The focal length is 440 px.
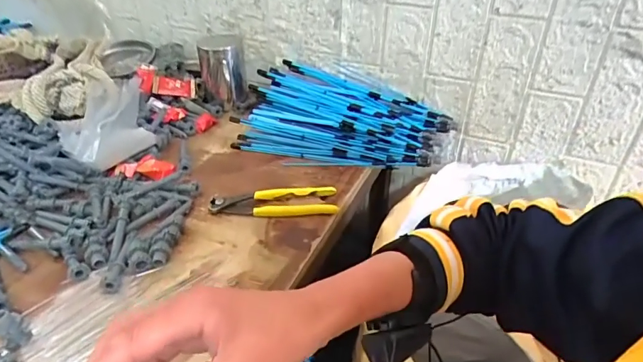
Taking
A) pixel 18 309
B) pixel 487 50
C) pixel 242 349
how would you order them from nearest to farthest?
1. pixel 242 349
2. pixel 18 309
3. pixel 487 50

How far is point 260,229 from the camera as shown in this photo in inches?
21.47

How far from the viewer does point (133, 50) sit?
87.3 centimetres

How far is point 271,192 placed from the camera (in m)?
0.584

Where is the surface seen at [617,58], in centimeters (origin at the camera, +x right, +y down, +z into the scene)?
(40.6, -16.8, 59.8)

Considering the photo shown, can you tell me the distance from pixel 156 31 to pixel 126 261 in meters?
0.605

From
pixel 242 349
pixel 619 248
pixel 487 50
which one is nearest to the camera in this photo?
pixel 242 349

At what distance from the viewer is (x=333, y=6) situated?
27.64 inches

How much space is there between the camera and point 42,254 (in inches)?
20.22

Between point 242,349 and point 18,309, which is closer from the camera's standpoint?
point 242,349

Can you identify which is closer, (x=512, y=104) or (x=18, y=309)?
(x=18, y=309)

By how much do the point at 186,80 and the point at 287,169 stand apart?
1.071 feet

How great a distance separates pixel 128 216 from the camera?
0.531 m

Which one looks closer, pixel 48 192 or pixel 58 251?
pixel 58 251

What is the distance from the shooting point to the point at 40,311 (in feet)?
1.442

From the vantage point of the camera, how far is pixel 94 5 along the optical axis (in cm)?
89.5

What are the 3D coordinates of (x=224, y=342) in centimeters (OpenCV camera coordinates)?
(-5.4, 9.0, 24.4)

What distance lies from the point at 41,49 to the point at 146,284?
491mm

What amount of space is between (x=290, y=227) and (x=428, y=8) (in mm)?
403

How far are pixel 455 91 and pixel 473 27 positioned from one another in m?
0.103

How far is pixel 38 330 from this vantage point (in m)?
0.426

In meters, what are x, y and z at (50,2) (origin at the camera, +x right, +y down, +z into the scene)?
(-0.635, -0.418, 1.020)

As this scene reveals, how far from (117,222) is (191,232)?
0.089 metres
